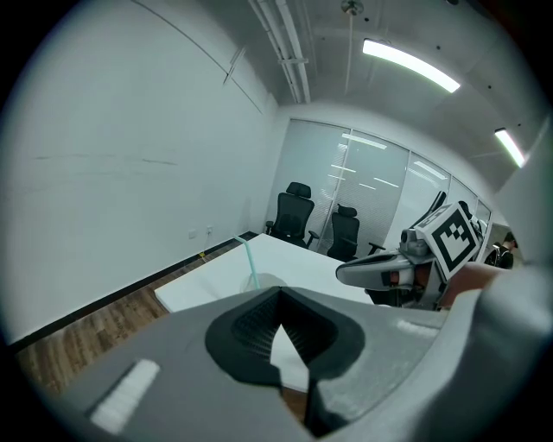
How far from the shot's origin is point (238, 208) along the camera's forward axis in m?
1.846

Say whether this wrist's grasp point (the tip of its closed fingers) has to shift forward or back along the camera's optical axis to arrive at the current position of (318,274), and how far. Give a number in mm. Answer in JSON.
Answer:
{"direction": "forward", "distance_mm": 344}

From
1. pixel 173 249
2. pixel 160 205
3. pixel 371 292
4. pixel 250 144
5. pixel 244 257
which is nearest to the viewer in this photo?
pixel 371 292

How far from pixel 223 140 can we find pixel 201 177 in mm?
459

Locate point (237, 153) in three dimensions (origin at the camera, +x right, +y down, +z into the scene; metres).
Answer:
(-0.486, -0.821, 1.436)

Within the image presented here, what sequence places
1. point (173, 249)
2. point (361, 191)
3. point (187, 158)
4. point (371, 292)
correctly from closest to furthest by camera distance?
point (371, 292) < point (187, 158) < point (173, 249) < point (361, 191)

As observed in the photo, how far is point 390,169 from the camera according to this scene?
152.3cm

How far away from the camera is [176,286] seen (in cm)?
24.9

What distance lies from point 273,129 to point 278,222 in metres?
1.598

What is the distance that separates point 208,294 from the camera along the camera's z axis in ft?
0.870

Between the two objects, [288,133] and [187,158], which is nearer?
[187,158]

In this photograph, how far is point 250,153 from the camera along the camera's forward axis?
165.4 cm

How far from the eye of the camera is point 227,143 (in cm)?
125.1

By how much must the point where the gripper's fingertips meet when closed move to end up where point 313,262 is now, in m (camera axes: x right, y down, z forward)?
(0.144, 0.122, 0.422)

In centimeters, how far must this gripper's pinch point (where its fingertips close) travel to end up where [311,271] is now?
39.7

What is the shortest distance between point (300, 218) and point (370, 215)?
1117 mm

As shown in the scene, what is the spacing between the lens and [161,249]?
90.6cm

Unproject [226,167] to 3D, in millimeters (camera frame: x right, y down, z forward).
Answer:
(-578, -609, 1376)

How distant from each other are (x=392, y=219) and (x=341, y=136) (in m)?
1.501

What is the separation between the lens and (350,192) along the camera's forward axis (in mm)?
1793

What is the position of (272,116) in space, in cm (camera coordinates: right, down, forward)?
(-7.8, -170.0, 179.4)

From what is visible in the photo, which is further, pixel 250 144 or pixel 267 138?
pixel 267 138

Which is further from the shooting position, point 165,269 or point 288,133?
point 288,133

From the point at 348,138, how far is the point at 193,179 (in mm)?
2128

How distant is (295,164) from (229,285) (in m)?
2.015

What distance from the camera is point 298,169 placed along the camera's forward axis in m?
1.973

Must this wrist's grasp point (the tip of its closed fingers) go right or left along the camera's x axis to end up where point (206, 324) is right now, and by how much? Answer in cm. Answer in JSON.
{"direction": "left", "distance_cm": 4.6}
